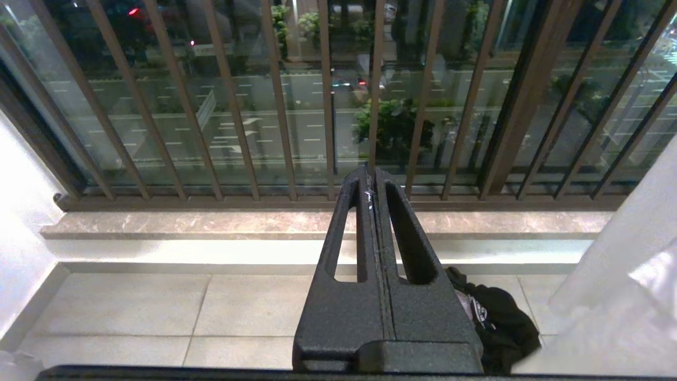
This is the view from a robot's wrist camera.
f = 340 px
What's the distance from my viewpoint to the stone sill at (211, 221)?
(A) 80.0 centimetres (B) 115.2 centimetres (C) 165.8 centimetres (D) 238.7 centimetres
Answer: B
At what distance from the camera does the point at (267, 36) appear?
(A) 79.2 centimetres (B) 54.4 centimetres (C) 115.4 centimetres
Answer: A
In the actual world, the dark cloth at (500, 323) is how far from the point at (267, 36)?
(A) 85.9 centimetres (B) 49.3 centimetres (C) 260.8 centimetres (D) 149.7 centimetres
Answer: A
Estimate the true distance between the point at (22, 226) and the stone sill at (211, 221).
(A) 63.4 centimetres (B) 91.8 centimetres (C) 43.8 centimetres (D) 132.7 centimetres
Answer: A
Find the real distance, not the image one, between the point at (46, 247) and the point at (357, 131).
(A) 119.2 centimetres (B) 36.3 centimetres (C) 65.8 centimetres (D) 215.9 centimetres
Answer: A
